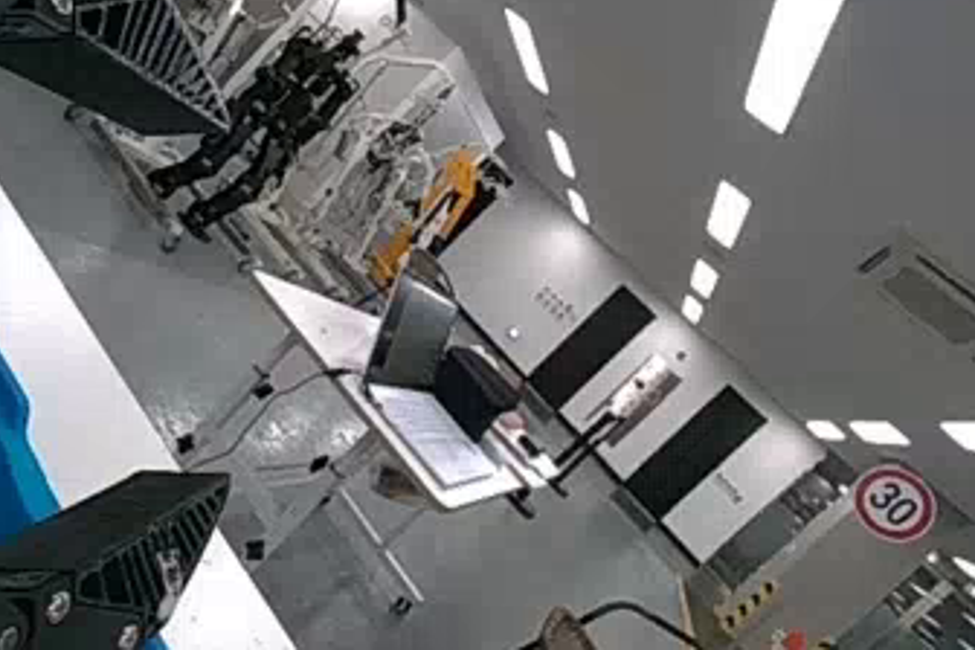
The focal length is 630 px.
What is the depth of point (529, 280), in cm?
885.5
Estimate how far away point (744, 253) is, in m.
5.46
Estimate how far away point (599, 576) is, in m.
4.65
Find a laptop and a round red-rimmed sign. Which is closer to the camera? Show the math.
Laptop: pixel (419, 320), depth ≈ 131.4 cm
Round red-rimmed sign: pixel (898, 506), depth ≈ 397.5 cm
Comparison: 131.4 < 397.5
Answer: laptop
